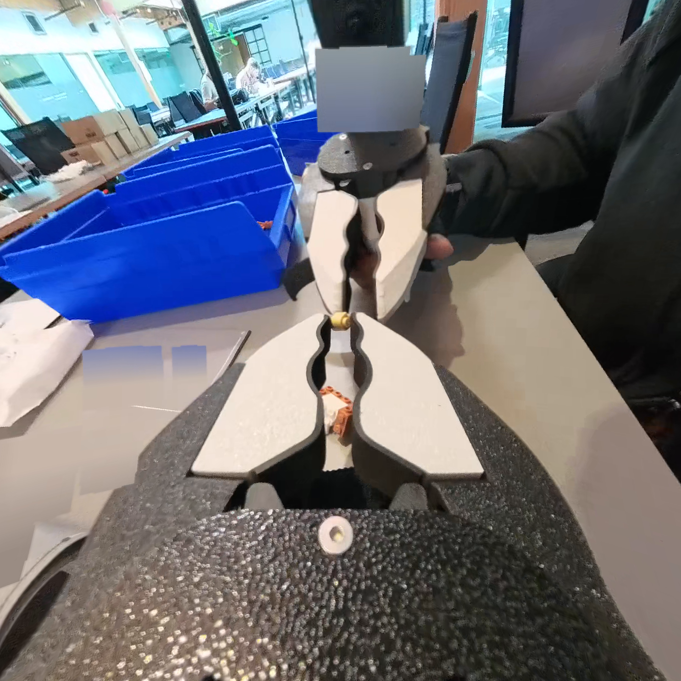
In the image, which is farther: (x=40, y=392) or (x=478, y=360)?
(x=40, y=392)

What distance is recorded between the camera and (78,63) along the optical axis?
15.834ft

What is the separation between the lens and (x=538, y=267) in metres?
0.395

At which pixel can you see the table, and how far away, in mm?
(479,368), 204 mm

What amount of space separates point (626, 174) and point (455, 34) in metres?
0.842

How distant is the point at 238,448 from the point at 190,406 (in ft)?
0.071

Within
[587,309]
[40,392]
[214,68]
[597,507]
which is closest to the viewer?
[597,507]

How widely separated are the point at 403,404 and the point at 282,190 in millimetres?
419

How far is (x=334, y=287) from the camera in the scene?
154 millimetres

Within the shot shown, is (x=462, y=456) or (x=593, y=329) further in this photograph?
(x=593, y=329)

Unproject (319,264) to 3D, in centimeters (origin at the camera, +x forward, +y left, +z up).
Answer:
(16.3, 1.2, 4.3)

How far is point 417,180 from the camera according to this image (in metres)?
0.171

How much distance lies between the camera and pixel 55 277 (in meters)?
0.297

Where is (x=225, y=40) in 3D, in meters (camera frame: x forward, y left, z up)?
(4.671, 1.882, 4.897)

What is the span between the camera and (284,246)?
317mm

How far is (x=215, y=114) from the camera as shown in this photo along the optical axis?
349.0 centimetres

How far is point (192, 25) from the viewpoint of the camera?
1069 mm

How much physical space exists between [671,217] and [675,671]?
21.3 cm
